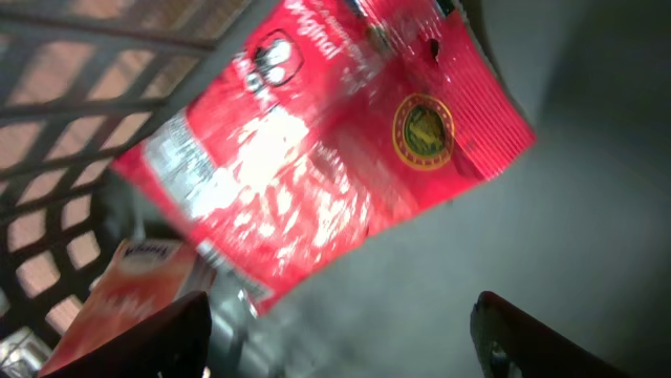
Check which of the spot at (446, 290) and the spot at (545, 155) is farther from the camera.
the spot at (446, 290)
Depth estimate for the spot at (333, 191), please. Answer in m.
0.131 m
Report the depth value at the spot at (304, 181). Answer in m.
0.131 m
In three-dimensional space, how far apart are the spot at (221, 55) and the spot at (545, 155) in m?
0.136 m
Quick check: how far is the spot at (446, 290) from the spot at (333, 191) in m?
0.078 m
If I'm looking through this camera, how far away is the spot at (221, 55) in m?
0.140 m
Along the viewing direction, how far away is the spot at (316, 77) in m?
0.115 m
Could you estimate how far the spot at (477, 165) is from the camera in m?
0.132 m
